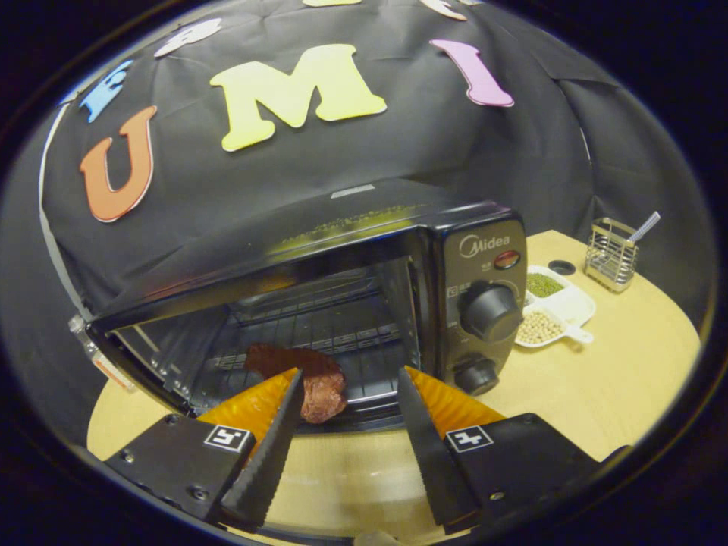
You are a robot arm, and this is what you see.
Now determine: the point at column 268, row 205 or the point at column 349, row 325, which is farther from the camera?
the point at column 268, row 205

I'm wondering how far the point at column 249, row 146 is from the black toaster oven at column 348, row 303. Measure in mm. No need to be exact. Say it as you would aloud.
four hundred nineteen millimetres

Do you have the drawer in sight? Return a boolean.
false

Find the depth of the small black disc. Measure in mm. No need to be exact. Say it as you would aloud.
three hundred thirty-five millimetres

